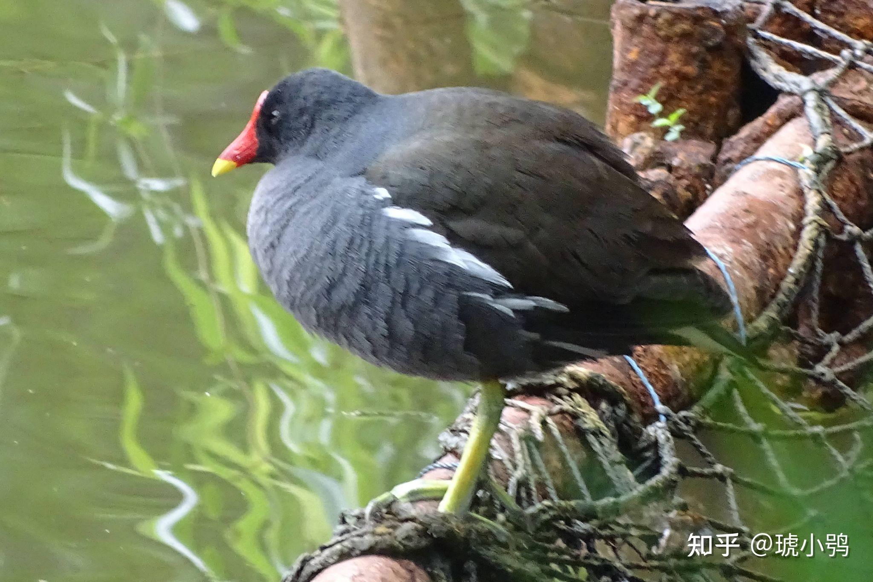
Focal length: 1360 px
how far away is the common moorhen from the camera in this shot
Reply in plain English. I'd estimate 68.3 centimeters.
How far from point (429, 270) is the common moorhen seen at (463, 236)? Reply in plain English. Close to 2.4 centimeters.
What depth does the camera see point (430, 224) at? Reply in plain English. I'd say 68.3 centimeters.
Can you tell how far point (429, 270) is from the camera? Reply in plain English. Depth: 68.6 centimeters.
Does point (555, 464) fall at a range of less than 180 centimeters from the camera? yes
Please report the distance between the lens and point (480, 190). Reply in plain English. Maybe 68.5 centimeters.
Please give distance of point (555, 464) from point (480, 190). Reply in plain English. That's roughly 17.5 centimeters.
